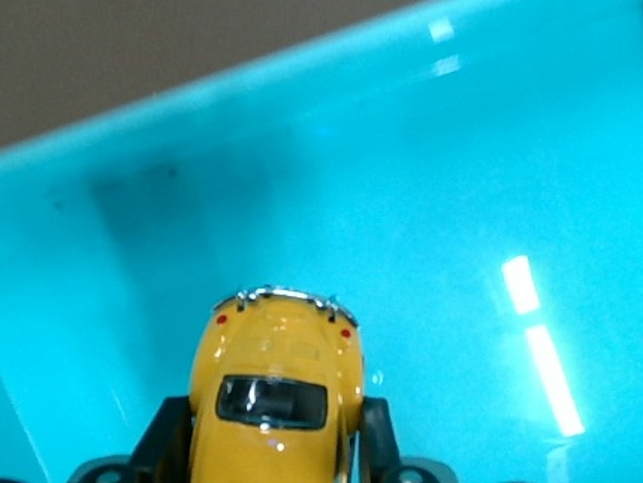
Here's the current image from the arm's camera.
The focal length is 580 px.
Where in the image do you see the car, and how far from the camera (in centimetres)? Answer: [274, 435], 13.8 cm
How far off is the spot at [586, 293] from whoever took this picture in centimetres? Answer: about 23.1 cm
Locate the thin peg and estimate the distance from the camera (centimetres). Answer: thin peg not visible
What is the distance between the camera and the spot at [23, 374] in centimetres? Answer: about 23.8 cm
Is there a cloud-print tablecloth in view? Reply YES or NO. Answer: NO
